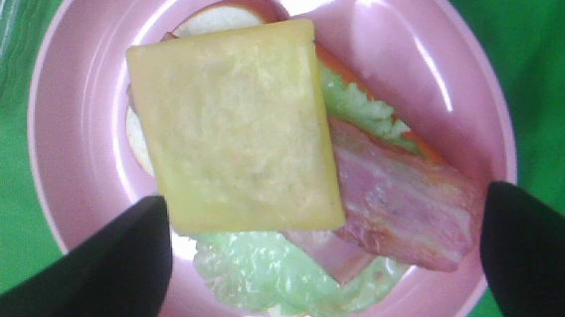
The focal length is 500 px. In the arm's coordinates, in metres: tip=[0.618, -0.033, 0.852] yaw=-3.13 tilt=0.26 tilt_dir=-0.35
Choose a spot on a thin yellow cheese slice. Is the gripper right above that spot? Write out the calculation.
Thin yellow cheese slice: at (231, 104)
Going straight down, the gripper lands at: (361, 125)
Offset right in the image ≈ -0.050 m
Offset up in the image ≈ 0.007 m
Image right, in the arm's axes = (cos(yaw), sin(yaw)) = (cos(-3.13), sin(-3.13)) = (-1.000, -0.012)
Image up, in the arm's axes = (-sin(yaw), cos(yaw)) = (0.012, -1.000)
Move = offset right × image right + offset up × image up = -0.050 × (-1.000, -0.012) + 0.007 × (0.012, -1.000) = (0.050, -0.006) m
New position = tip + move = (0.618, -0.033) + (0.050, -0.006) = (0.668, -0.039) m
Length of the move = √(0.050² + (-0.006)²) = 0.050 m
Lined up (within 0.02 m)? 0.050 ≥ 0.02, so no
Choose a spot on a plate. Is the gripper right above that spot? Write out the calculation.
Plate: at (379, 14)
Going straight down, the gripper lands at: (361, 125)
Offset right in the image ≈ 0.002 m
Offset up in the image ≈ 0.040 m
Image right, in the arm's axes = (cos(yaw), sin(yaw)) = (cos(-3.13), sin(-3.13)) = (-1.000, -0.012)
Image up, in the arm's axes = (-sin(yaw), cos(yaw)) = (0.012, -1.000)
Move = offset right × image right + offset up × image up = 0.002 × (-1.000, -0.012) + 0.040 × (0.012, -1.000) = (-0.002, -0.040) m
New position = tip + move = (0.618, -0.033) + (-0.002, -0.040) = (0.616, -0.073) m
Length of the move = √((-0.002)² + (-0.040)²) = 0.040 m
Lined up (within 0.02 m)? 0.040 ≥ 0.02, so no
